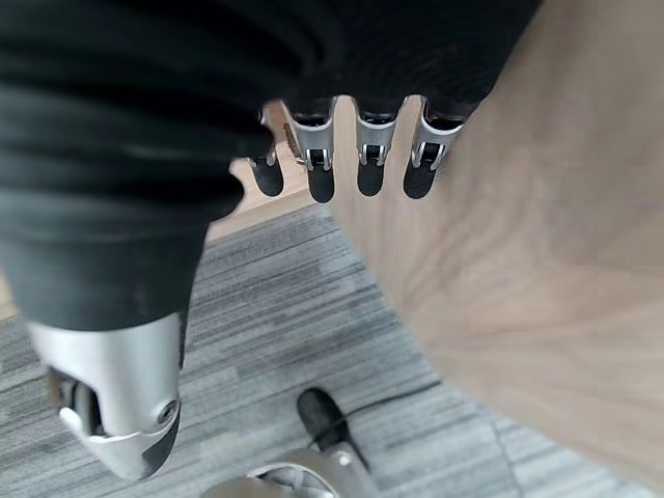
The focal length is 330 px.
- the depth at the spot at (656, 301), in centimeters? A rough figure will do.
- 8 centimeters.
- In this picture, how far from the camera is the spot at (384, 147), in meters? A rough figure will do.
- 0.14 meters.
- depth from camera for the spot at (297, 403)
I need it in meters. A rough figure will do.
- 0.62 meters.
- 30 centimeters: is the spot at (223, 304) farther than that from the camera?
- Yes.
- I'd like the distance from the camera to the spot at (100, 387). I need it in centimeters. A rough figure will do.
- 9 centimeters.
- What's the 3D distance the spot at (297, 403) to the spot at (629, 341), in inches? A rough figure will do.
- 23 inches.
